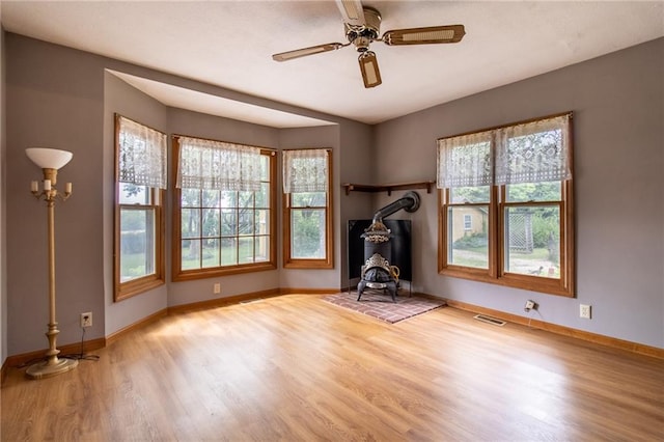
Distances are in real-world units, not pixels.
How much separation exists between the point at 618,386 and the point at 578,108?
96.6 inches

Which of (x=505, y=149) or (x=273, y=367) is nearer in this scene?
(x=273, y=367)

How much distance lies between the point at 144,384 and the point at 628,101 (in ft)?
15.1

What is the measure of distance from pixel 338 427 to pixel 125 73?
3466 millimetres

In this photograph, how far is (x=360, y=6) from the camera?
1877 millimetres

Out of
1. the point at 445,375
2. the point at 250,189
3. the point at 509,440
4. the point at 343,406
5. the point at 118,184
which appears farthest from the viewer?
the point at 250,189

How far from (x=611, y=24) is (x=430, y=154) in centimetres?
219

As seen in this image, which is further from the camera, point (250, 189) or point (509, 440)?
point (250, 189)

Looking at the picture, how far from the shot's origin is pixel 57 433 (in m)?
1.75

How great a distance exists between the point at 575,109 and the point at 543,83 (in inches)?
17.4

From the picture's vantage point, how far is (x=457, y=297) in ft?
13.4

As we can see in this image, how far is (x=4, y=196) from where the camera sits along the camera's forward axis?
2447mm

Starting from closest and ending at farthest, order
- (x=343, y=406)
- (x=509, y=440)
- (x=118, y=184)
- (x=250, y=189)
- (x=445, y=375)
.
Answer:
(x=509, y=440) < (x=343, y=406) < (x=445, y=375) < (x=118, y=184) < (x=250, y=189)

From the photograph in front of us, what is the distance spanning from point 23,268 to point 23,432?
52.9 inches

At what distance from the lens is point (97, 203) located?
2.85m

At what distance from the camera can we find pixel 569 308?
10.3 ft

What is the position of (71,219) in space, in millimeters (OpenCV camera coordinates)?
(-2282, -14, 2730)

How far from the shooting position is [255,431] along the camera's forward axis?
69.5 inches

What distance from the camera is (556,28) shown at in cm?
249

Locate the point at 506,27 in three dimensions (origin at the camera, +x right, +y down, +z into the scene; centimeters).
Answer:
(138, -153, 247)

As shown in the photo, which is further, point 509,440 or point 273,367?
point 273,367

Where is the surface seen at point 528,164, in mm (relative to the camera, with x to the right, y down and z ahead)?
(2109, -607, 3350)

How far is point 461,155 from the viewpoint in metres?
3.96
